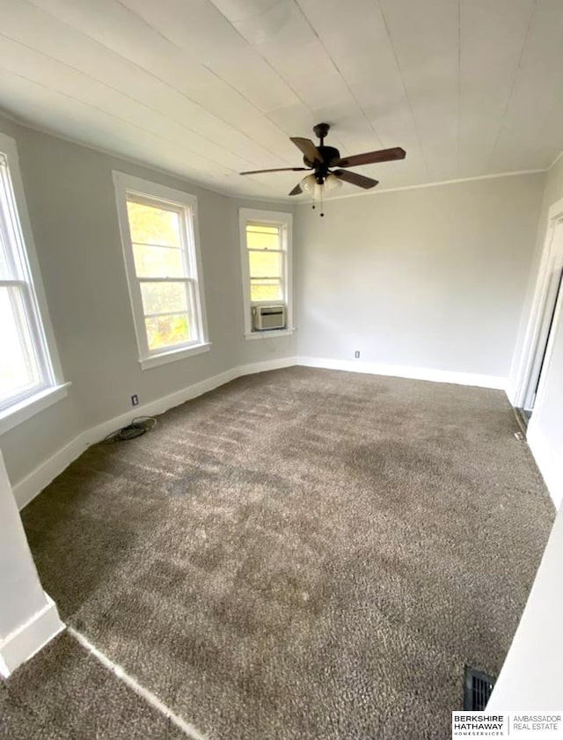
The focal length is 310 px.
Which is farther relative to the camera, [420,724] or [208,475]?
[208,475]

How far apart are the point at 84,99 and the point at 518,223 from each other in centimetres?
415

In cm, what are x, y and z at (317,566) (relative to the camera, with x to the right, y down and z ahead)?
(18, 99, 156)

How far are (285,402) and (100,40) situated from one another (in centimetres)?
304

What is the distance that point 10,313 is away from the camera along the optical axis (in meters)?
2.05

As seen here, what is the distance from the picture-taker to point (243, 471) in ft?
7.74

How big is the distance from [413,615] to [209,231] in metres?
3.93

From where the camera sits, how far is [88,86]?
1726mm

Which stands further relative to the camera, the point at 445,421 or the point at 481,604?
the point at 445,421

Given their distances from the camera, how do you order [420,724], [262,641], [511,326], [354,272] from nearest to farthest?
[420,724]
[262,641]
[511,326]
[354,272]

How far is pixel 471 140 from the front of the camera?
8.27 feet

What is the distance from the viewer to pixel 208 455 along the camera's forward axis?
2.57 m

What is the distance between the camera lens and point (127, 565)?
158cm

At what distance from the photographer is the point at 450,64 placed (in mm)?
1579

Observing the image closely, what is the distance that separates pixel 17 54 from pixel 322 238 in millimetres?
3560

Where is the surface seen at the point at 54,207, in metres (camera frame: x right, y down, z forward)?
(-1.67, -1.20, 2.29)

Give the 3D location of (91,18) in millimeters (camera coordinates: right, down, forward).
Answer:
(-779, -1435, 1269)

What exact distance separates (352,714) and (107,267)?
3.17m

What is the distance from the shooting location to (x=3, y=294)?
2.01 metres

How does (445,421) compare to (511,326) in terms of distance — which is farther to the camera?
(511,326)

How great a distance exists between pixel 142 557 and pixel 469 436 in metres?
2.74

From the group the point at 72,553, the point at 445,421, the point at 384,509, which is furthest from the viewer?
the point at 445,421

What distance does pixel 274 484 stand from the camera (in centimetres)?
220
